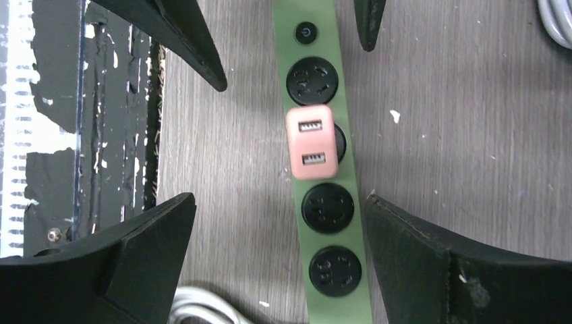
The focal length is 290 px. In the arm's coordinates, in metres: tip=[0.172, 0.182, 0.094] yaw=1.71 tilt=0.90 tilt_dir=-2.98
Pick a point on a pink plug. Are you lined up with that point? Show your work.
Pink plug: pixel (310, 118)
Going straight down, the gripper lands at: (281, 190)
Error right in the picture ≈ 0.018 m
Error up in the picture ≈ 0.044 m
Picture right, in the arm's axes = (cos(yaw), sin(yaw)) = (cos(1.71), sin(1.71)) = (-0.139, 0.990)
Picture up, in the arm's axes = (-sin(yaw), cos(yaw)) = (-0.990, -0.139)
Move = error right × picture right + error up × picture up = 0.018 × (-0.139, 0.990) + 0.044 × (-0.990, -0.139) = (-0.046, 0.012) m
Goal = tip + move = (0.172, 0.182) + (-0.046, 0.012) = (0.126, 0.194) m
Distance to move = √((-0.046)² + 0.012²) = 0.048 m
Lined up (within 0.02 m)? 0.048 ≥ 0.02, so no
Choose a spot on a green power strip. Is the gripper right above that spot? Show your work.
Green power strip: pixel (306, 40)
Going straight down, the gripper lands at: (281, 190)
Error right in the picture ≈ 0.019 m
Error up in the picture ≈ 0.108 m
Picture right, in the arm's axes = (cos(yaw), sin(yaw)) = (cos(1.71), sin(1.71)) = (-0.139, 0.990)
Picture up, in the arm's axes = (-sin(yaw), cos(yaw)) = (-0.990, -0.139)
Move = error right × picture right + error up × picture up = 0.019 × (-0.139, 0.990) + 0.108 × (-0.990, -0.139) = (-0.110, 0.004) m
Goal = tip + move = (0.172, 0.182) + (-0.110, 0.004) = (0.062, 0.186) m
Distance to move = √((-0.110)² + 0.004²) = 0.110 m
Lined up (within 0.02 m)? 0.110 ≥ 0.02, so no
